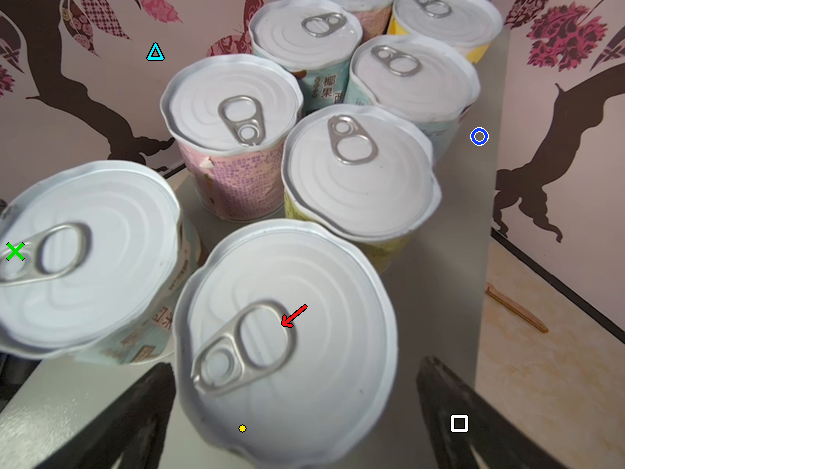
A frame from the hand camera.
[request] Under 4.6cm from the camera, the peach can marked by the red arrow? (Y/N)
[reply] N.
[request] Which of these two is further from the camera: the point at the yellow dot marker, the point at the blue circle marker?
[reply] The point at the blue circle marker.
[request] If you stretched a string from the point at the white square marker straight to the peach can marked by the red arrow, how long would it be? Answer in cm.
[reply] 5.6cm.
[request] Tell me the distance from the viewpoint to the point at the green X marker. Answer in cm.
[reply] 9.3cm.
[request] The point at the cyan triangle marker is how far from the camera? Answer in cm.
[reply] 46.6cm.
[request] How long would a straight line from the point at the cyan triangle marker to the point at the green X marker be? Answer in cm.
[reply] 53.3cm.
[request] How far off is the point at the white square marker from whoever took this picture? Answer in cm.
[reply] 7.9cm.
